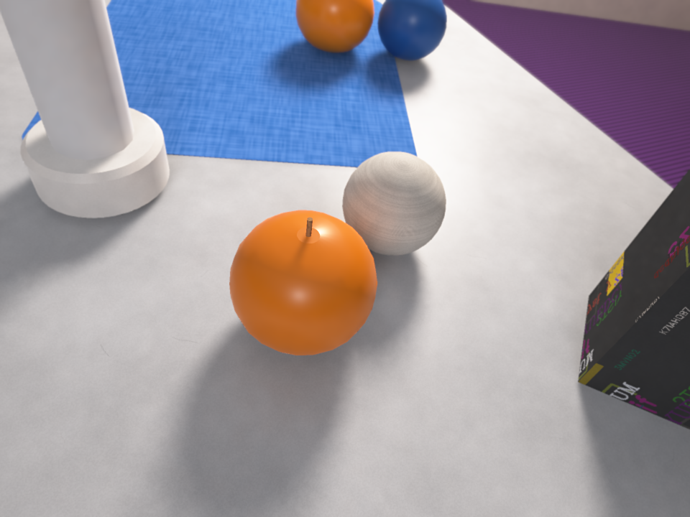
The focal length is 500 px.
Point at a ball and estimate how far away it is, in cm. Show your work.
Position in the image: (412, 27)
Edge pixels: (378, 30), (445, 30)
Size in the image = 445 − 378 = 67 px
Real size ≈ 6.2 cm
Distance = focal length × real size ÷ size in the image = 500 × 6.2 ÷ 67 = 46.3 cm
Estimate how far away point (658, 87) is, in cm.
219.5
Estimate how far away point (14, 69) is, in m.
0.41
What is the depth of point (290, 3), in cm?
56.0
